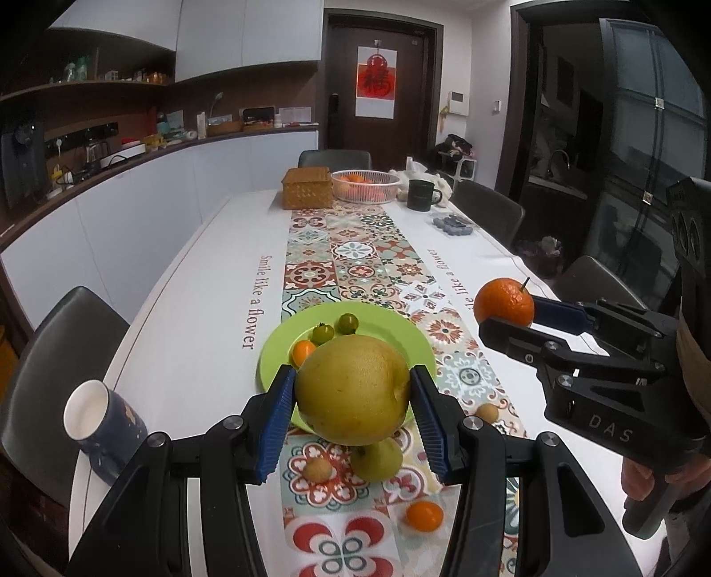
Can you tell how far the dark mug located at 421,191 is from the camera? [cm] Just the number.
82.5
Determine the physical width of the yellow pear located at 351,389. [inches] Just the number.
1.8
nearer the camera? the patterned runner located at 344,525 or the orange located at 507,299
orange
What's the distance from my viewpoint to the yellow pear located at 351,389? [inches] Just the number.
3.7
